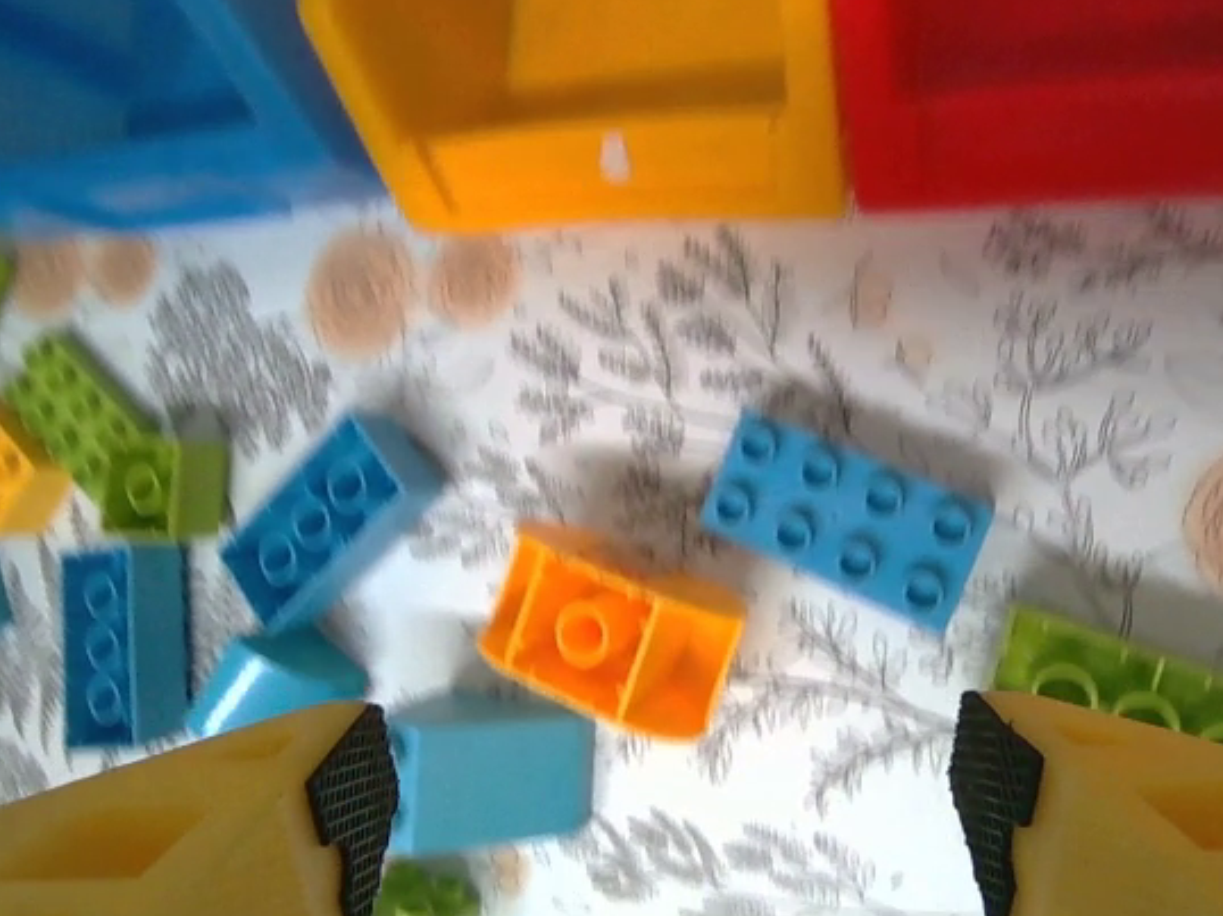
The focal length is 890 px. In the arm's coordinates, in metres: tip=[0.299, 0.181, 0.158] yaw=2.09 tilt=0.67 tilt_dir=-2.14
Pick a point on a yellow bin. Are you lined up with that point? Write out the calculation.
Yellow bin: pixel (560, 37)
Spot straight below the gripper: (861, 614)
Gap right in the picture ≈ -0.078 m
Gap up in the picture ≈ 0.169 m
Picture right, in the arm's axes = (cos(yaw), sin(yaw)) = (cos(2.09), sin(2.09)) = (-0.496, 0.868)
Picture up, in the arm's axes = (-sin(yaw), cos(yaw)) = (-0.868, -0.496)
Move = gap right × picture right + gap up × picture up = -0.078 × (-0.496, 0.868) + 0.169 × (-0.868, -0.496) = (-0.108, -0.152) m
Target = tip + move = (0.299, 0.181) + (-0.108, -0.152) = (0.191, 0.029) m
Distance to move = √((-0.108)² + (-0.152)²) = 0.186 m
Lined up (within 0.02 m)? 0.186 ≥ 0.02, so no
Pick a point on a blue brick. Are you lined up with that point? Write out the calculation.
Blue brick: pixel (860, 523)
Spot straight below the gripper: (861, 614)
Gap right in the picture ≈ 0.003 m
Gap up in the picture ≈ 0.022 m
Picture right, in the arm's axes = (cos(yaw), sin(yaw)) = (cos(2.09), sin(2.09)) = (-0.496, 0.868)
Picture up, in the arm's axes = (-sin(yaw), cos(yaw)) = (-0.868, -0.496)
Move = gap right × picture right + gap up × picture up = 0.003 × (-0.496, 0.868) + 0.022 × (-0.868, -0.496) = (-0.021, -0.008) m
Target = tip + move = (0.299, 0.181) + (-0.021, -0.008) = (0.278, 0.173) m
Distance to move = √((-0.021)² + (-0.008)²) = 0.022 m
Lined up (within 0.02 m)? 0.022 ≥ 0.02, so no
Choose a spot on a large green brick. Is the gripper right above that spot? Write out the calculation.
Large green brick: pixel (1060, 660)
Spot straight below the gripper: (861, 614)
Gap right in the picture ≈ 0.045 m
Gap up in the picture ≈ -0.008 m
Picture right, in the arm's axes = (cos(yaw), sin(yaw)) = (cos(2.09), sin(2.09)) = (-0.496, 0.868)
Picture up, in the arm's axes = (-sin(yaw), cos(yaw)) = (-0.868, -0.496)
Move = gap right × picture right + gap up × picture up = 0.045 × (-0.496, 0.868) + (-0.008) × (-0.868, -0.496) = (-0.015, 0.043) m
Target = tip + move = (0.299, 0.181) + (-0.015, 0.043) = (0.284, 0.224) m
Distance to move = √((-0.015)² + 0.043²) = 0.046 m
Lined up (within 0.02 m)? 0.046 ≥ 0.02, so no
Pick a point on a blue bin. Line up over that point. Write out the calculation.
Blue bin: pixel (126, 80)
Spot straight below the gripper: (861, 614)
Gap right in the picture ≈ -0.252 m
Gap up in the picture ≈ 0.189 m
Picture right, in the arm's axes = (cos(yaw), sin(yaw)) = (cos(2.09), sin(2.09)) = (-0.496, 0.868)
Picture up, in the arm's axes = (-sin(yaw), cos(yaw)) = (-0.868, -0.496)
Move = gap right × picture right + gap up × picture up = -0.252 × (-0.496, 0.868) + 0.189 × (-0.868, -0.496) = (-0.039, -0.312) m
Target = tip + move = (0.299, 0.181) + (-0.039, -0.312) = (0.260, -0.131) m
Distance to move = √((-0.039)² + (-0.312)²) = 0.314 m
Already lined up (within 0.02 m)? 0.314 ≥ 0.02, so no
